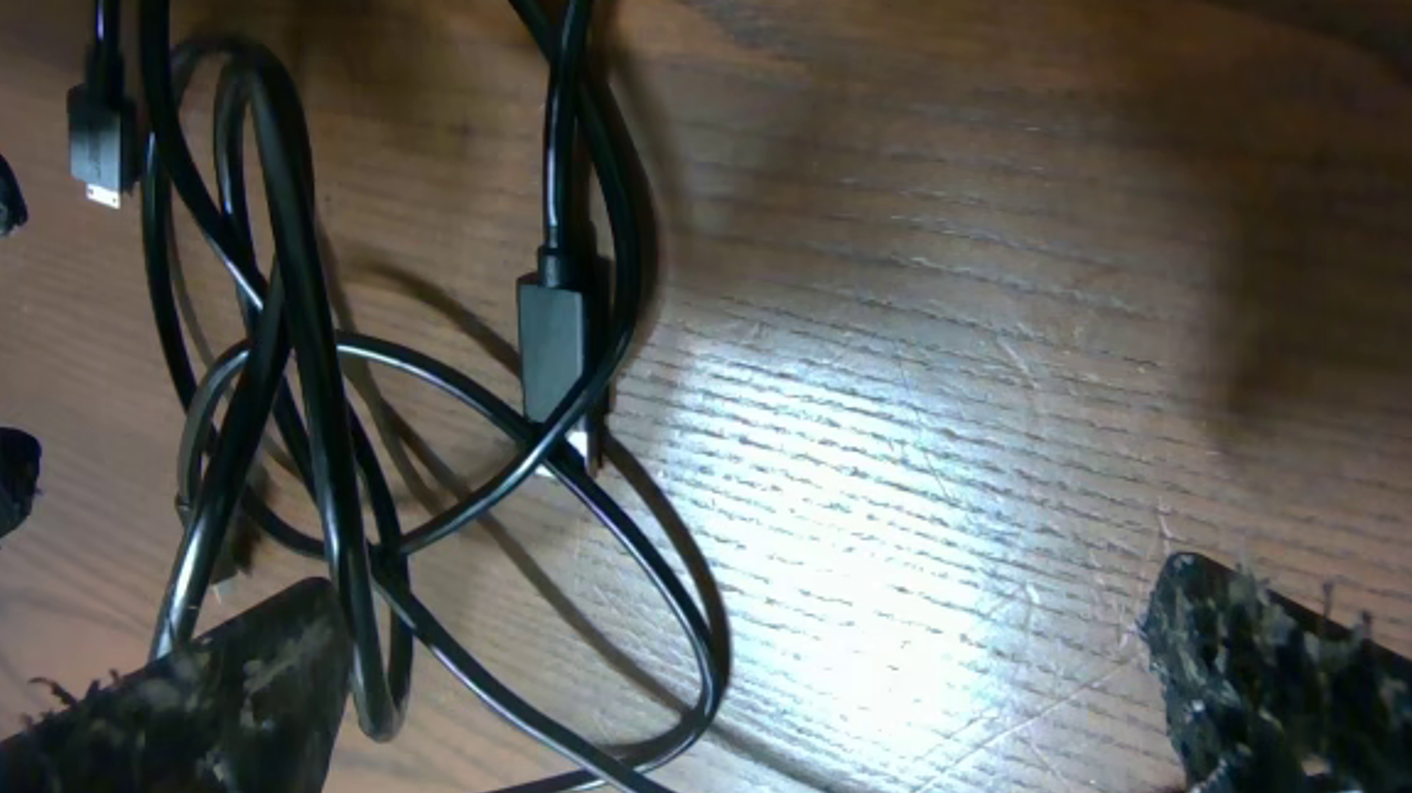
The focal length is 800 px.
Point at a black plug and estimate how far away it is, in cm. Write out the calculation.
Position in the image: (104, 133)
Edge pixels: (97, 47), (107, 204)
Size in the image = sqrt((107 - 97)^2 + (204 - 47)^2) = 157 px
True size: about 3.3 cm
Distance from the camera = focal length * true size / size in the image = 800 * 3.3 / 157 = 16.8 cm
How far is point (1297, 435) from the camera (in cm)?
10.7
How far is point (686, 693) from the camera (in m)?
0.16
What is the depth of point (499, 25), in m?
0.13
